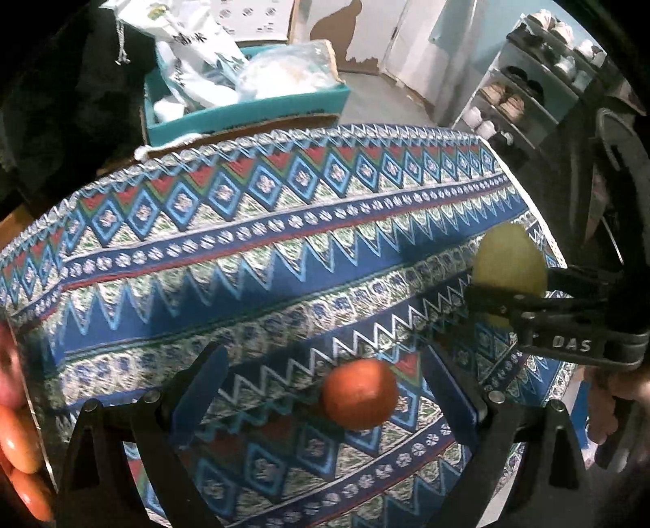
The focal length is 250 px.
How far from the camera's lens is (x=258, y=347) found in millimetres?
155

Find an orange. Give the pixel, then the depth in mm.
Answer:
[360, 394], 121 mm

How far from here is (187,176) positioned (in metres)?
0.18

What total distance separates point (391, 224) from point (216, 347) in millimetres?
190

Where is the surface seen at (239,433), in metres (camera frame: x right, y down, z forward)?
(-0.051, 0.098, 0.124)

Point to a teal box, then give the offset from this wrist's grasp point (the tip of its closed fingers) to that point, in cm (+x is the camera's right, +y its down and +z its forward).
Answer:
(248, 108), offset (-10.9, -27.7, 16.2)

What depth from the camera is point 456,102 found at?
96.8 centimetres

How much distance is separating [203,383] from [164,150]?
340 mm

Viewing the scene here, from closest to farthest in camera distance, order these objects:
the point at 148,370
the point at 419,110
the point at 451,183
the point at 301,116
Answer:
the point at 148,370, the point at 451,183, the point at 301,116, the point at 419,110

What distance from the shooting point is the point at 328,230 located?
0.21 metres

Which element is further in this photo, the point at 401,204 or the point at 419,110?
the point at 419,110

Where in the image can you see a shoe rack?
(536,81)

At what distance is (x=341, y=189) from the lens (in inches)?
8.90

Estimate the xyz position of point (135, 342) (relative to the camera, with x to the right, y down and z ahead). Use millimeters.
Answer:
(-120, 44, 121)

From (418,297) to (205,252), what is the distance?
0.18 m

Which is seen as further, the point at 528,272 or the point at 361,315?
the point at 361,315

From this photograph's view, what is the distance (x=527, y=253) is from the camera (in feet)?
0.42

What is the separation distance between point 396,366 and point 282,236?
5.26 inches

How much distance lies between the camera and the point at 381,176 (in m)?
0.25

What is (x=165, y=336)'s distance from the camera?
0.439 feet
